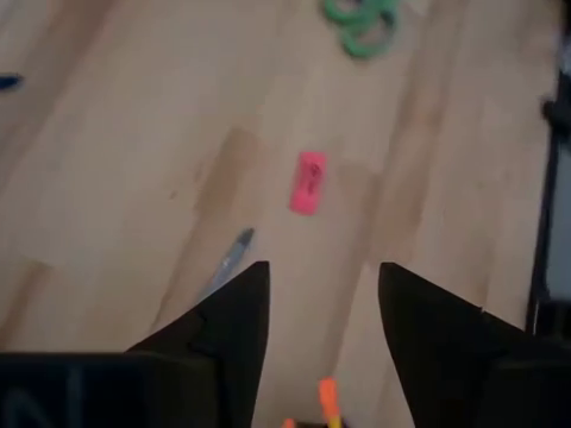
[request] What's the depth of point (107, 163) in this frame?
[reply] ~263 millimeters
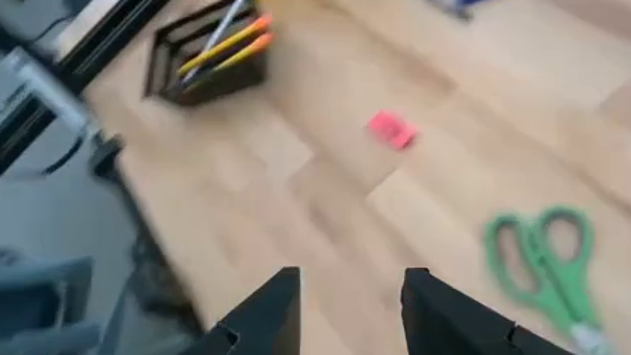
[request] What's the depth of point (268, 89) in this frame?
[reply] ~544 millimeters
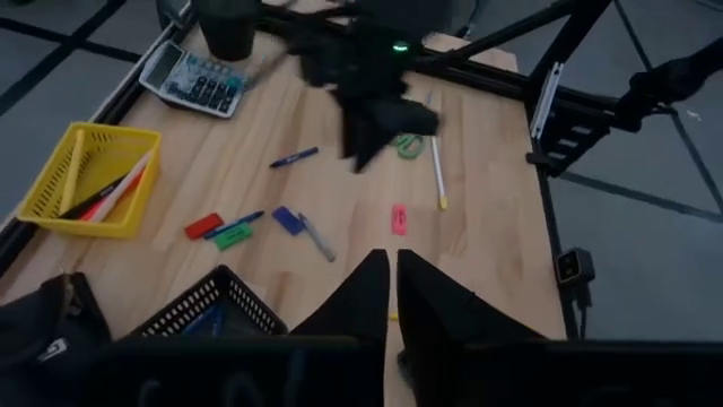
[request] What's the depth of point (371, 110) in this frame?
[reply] ~355 millimeters
